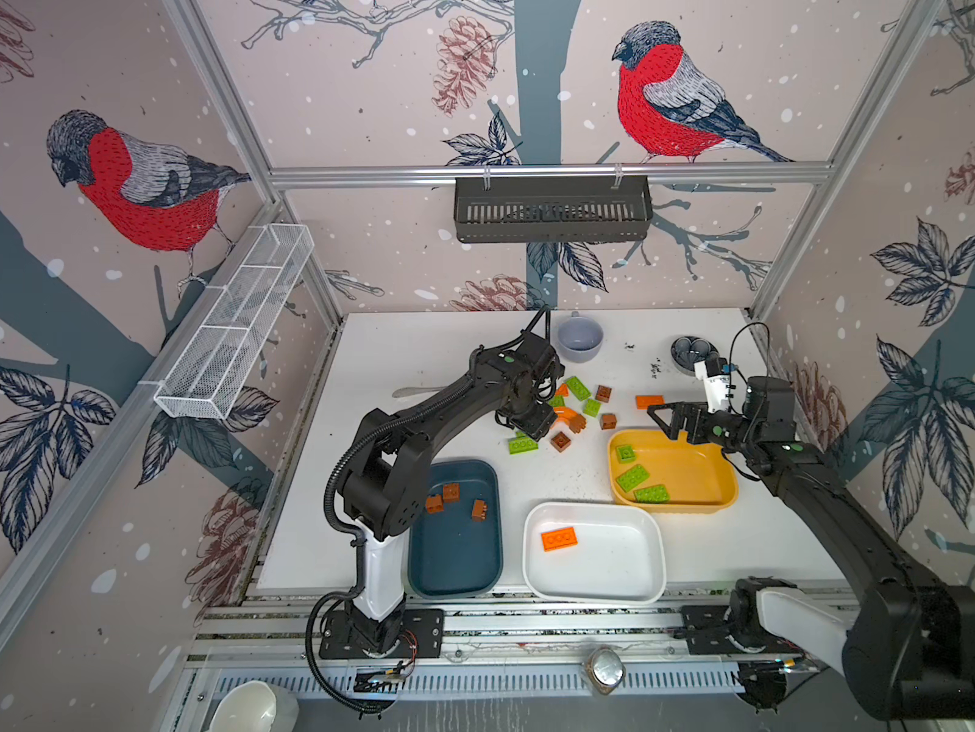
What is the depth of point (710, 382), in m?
0.762
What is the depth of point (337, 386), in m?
1.103
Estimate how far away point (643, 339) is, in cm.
119.5
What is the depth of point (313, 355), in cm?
120.9
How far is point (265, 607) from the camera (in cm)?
80.0
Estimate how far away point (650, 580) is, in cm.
79.7
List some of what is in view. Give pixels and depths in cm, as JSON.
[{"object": "orange flat lego plate", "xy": [554, 539], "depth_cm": 83.9}, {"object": "green long lego brick", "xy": [658, 493], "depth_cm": 89.7}, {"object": "green lego brick in tray", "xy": [638, 474], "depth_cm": 92.6}, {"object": "green lego brick", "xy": [576, 385], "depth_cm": 108.4}, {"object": "round silver knob", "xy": [604, 663], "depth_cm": 62.4}, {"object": "white rectangular tray", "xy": [573, 551], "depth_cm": 83.0}]
